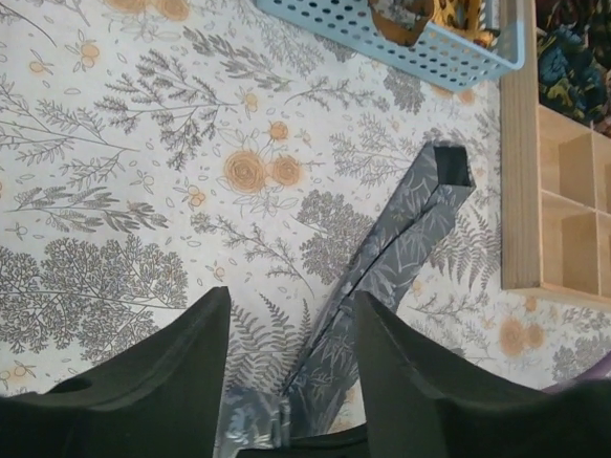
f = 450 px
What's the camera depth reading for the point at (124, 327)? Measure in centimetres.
It's about 33.4 centimeters away.

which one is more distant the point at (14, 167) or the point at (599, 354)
That's the point at (599, 354).

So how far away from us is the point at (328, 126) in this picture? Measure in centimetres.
The point at (328, 126) sits about 45.7 centimeters away.

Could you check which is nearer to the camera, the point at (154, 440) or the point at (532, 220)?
The point at (154, 440) is nearer.

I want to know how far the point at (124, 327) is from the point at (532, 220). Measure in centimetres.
Roughly 44.3 centimeters in a straight line.

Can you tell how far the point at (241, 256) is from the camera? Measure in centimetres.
It's 38.8 centimeters away.

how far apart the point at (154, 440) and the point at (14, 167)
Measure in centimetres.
roughly 32.5 centimeters

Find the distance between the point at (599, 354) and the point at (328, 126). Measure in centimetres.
Approximately 48.5 centimeters.

